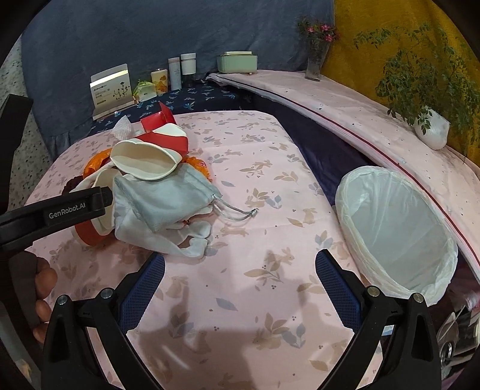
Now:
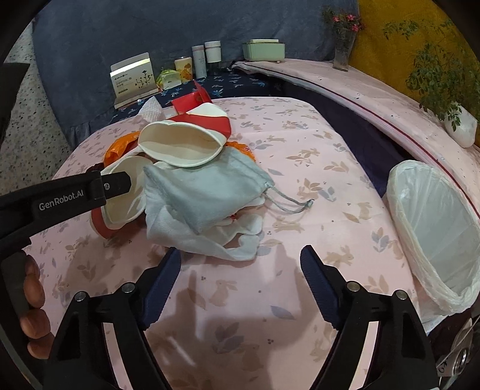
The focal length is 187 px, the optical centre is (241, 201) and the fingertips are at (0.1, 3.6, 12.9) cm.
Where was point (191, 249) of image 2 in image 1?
[151, 247]
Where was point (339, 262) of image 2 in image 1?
[280, 262]
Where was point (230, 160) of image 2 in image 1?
[185, 174]
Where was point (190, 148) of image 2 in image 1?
[154, 163]
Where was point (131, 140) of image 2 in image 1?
[105, 157]
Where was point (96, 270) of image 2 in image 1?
[76, 270]
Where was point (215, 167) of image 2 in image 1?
[171, 180]
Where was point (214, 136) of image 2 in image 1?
[171, 155]
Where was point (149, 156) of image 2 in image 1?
[119, 169]
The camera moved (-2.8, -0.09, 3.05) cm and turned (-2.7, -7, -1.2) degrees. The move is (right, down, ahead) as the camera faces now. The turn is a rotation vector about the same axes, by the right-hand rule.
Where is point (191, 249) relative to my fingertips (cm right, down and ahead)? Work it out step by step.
In image 1: (151, 247)
Lens distortion: too large to triangulate
Estimated depth: about 12.2 cm
Right of the camera: about -3.4 cm
Down from the camera: about 3.3 cm
From the fingertips = (right, down, depth) - fingertips = (-3.4, 3.3, 12.2) - (0.1, 3.6, 12.9) = (-3.5, -0.3, -0.7) cm
Between the fingers? maybe
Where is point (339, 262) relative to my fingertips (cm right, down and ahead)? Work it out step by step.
In image 1: (280, 262)
Lens distortion: too large to triangulate
Estimated depth: about 14.1 cm
Right of the camera: about 8.6 cm
Down from the camera: about 5.3 cm
From the fingertips = (right, down, depth) - fingertips = (8.6, 5.3, 14.1) - (0.1, 3.6, 12.9) = (8.5, 1.7, 1.2) cm
Between the fingers? no
